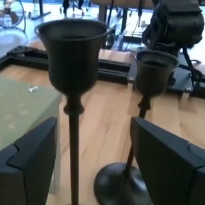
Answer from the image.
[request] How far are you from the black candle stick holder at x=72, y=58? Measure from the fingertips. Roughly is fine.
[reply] Roughly 0.04 meters
